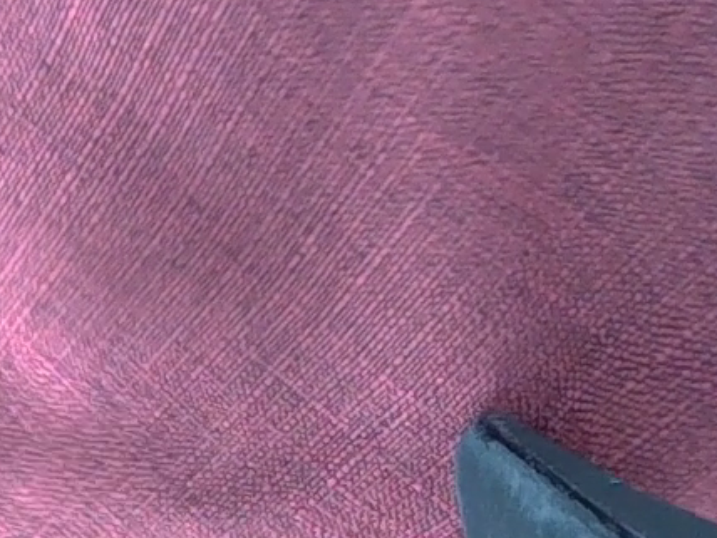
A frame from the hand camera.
<question>Quick one: depth of the spot at pixel (x=590, y=141), in mm?</question>
<answer>136</answer>
<question>Depth check: is the spot at pixel (x=36, y=356) in front of the spot at pixel (x=438, y=61) from the camera's point of view? Reply YES or NO.</question>
<answer>NO</answer>
<question>How far is the spot at pixel (x=712, y=205) away from the spot at pixel (x=590, y=141), in mm?</question>
<answer>16</answer>
<question>Need depth of the spot at pixel (x=500, y=22) from the camera. [mm]</question>
<answer>133</answer>
<question>In this image, is the spot at pixel (x=712, y=205) over 200 mm away from the camera? Reply YES or NO.</question>
<answer>NO</answer>
<question>the depth at the spot at pixel (x=334, y=314), in mm?</question>
<answer>151</answer>
<question>Give the depth of the spot at pixel (x=406, y=178) relative to the camera. [mm]</question>
<answer>143</answer>
